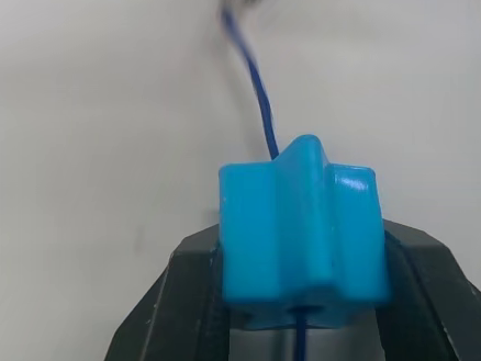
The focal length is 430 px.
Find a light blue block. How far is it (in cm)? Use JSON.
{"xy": [301, 224], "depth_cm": 7.7}
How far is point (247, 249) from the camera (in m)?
0.080
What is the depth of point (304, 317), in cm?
8.9
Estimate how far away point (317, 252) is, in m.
0.073
